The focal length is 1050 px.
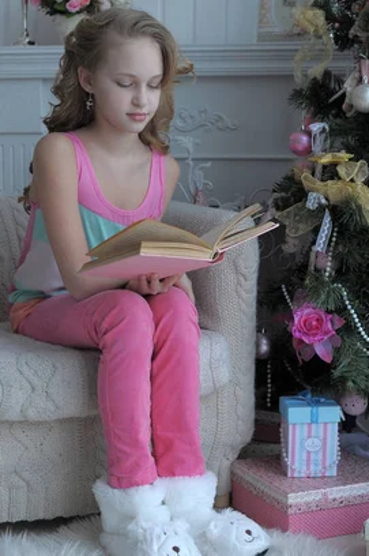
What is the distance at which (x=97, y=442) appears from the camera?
7.08 feet

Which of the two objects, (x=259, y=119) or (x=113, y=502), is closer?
(x=113, y=502)

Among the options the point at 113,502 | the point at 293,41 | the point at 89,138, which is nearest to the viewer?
the point at 113,502

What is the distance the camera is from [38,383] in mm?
2016

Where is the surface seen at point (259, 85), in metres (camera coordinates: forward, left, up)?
(3.03, -0.22, 0.56)

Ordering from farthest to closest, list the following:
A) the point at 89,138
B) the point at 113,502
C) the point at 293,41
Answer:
the point at 293,41
the point at 89,138
the point at 113,502

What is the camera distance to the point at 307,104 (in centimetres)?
250

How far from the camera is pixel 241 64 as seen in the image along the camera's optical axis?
2.99m

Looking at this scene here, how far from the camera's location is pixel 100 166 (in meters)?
2.27

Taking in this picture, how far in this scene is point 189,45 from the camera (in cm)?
300

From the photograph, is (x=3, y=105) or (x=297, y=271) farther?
(x=3, y=105)

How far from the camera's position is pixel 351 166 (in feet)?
7.32

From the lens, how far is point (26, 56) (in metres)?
3.05

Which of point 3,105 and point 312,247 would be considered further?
point 3,105

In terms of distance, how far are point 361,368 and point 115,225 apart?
0.63m

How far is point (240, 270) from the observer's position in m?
2.25

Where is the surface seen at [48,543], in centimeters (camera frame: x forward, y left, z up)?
(199, 25, -50)

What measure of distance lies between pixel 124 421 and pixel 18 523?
0.47m

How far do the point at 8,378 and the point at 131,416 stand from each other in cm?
26

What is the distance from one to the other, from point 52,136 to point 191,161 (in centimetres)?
92

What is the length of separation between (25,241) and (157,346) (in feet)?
1.67

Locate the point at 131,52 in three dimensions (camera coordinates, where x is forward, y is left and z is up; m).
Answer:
(2.17, 0.11, 0.47)

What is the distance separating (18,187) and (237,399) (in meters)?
1.20
